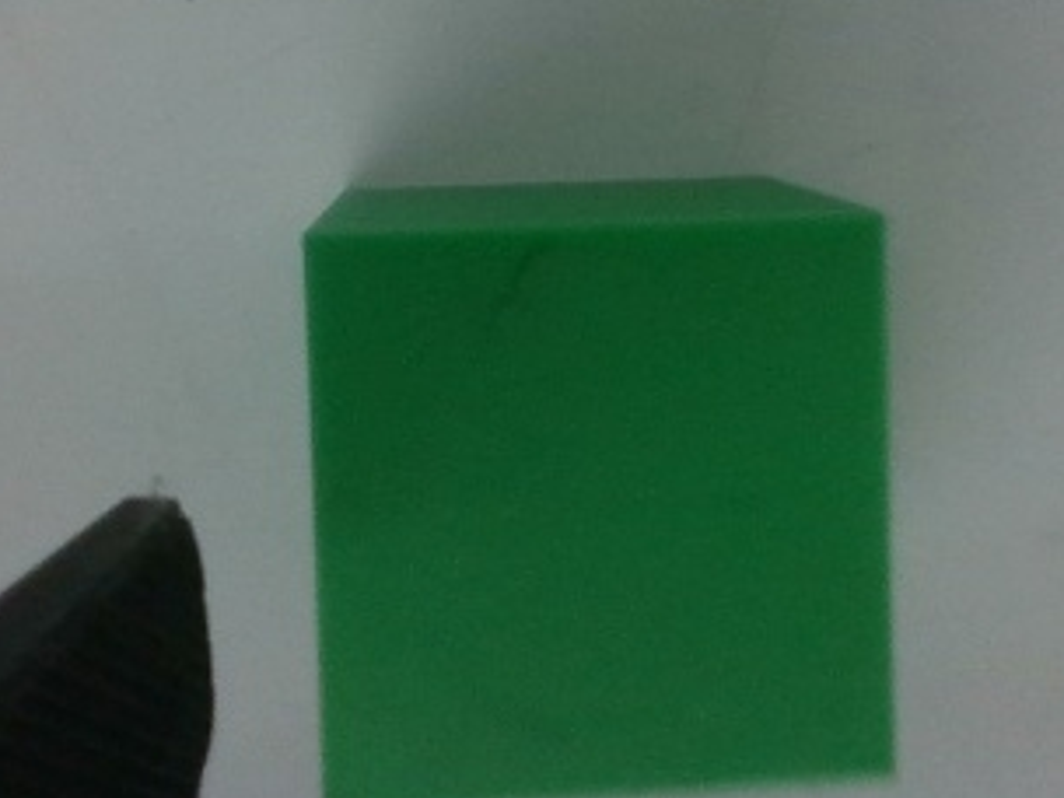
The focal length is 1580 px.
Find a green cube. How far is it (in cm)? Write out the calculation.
Pixel: (603, 341)
Endpoints: (318, 503), (884, 482)
Span in the image = √((884 − 318)² + (503 − 482)²) = 566 px
Physical span ≈ 5.3 cm
Depth = focal length × physical span ÷ span in the image = 1580 × 5.3 ÷ 566 = 14.8 cm
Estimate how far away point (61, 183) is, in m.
0.171
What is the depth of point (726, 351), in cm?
14.0
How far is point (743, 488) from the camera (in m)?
0.142
